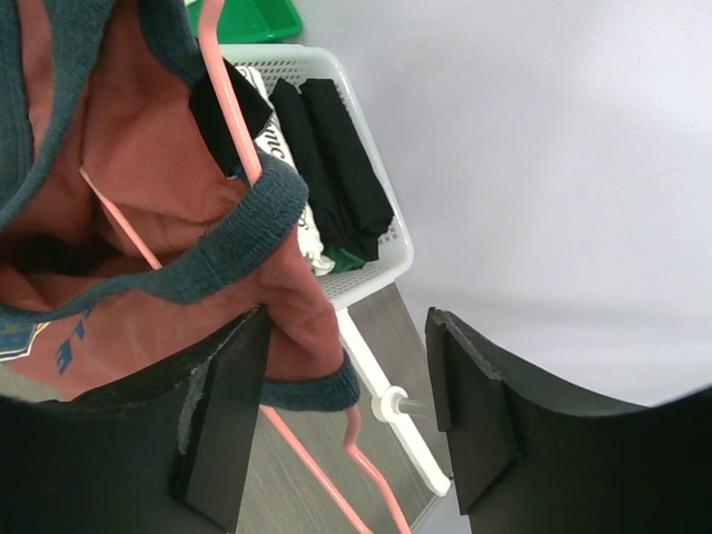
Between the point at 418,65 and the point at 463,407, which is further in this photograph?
the point at 418,65

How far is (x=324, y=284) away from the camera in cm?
62.9

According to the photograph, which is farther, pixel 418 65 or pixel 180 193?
pixel 418 65

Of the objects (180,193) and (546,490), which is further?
(180,193)

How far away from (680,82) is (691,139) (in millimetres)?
54

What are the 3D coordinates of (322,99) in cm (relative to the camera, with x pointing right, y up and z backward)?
(-5.0, 23.4, -60.8)

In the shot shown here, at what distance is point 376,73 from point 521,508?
0.634m

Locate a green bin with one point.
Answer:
(250,17)

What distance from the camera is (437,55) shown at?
548mm

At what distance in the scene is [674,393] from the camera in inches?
20.32

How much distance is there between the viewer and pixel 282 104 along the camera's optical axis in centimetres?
57.2

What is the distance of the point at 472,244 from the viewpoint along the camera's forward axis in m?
0.627

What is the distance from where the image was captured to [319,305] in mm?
132

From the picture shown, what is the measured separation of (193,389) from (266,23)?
2.459 feet

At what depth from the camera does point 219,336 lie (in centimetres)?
11.2

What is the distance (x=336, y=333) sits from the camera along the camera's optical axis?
0.139m

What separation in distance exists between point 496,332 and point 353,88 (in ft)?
1.405

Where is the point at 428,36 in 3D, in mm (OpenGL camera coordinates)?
(90, 291, -546)
